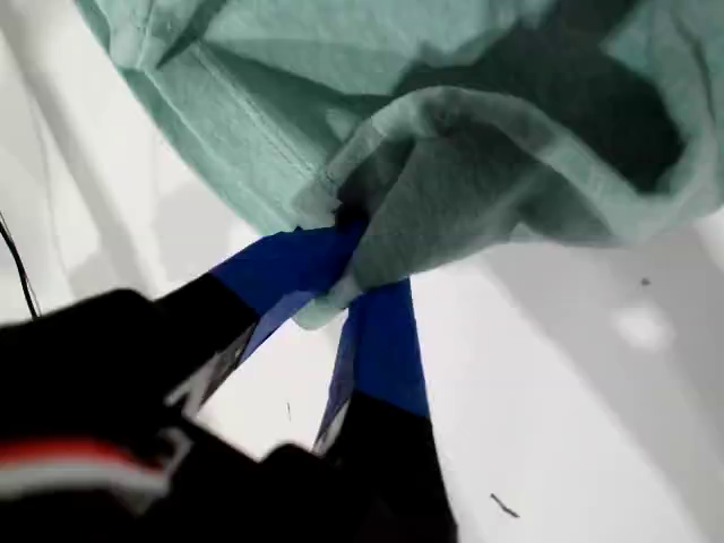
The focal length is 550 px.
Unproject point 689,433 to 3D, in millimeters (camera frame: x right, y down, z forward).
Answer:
(94, 46, 159)

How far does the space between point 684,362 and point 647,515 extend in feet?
0.192

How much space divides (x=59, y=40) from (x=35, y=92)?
5.3cm

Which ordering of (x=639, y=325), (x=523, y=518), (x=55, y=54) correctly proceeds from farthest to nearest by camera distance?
(x=55, y=54)
(x=523, y=518)
(x=639, y=325)

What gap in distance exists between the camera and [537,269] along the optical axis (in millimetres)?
167

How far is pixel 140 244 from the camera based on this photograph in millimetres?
301

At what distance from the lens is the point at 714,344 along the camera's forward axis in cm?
14.5

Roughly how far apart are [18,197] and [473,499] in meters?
0.343

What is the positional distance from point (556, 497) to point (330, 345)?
0.102 meters

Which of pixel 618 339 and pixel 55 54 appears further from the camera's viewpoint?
pixel 55 54

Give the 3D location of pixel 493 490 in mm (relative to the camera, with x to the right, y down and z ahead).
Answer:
(51, 83, 212)

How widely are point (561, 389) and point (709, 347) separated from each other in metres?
0.045

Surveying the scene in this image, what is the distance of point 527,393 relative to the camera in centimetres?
18.6

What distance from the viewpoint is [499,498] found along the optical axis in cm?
21.2

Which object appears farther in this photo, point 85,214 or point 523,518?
point 85,214

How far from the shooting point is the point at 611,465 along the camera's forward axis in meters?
0.178

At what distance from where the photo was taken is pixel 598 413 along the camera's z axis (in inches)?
6.82

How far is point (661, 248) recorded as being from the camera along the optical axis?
0.471 ft

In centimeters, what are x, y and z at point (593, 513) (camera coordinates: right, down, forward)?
(7.9, 8.2, 18.9)

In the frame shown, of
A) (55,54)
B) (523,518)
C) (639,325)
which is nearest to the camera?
(639,325)

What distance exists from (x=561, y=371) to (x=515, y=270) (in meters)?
0.036

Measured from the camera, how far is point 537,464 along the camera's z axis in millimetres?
195
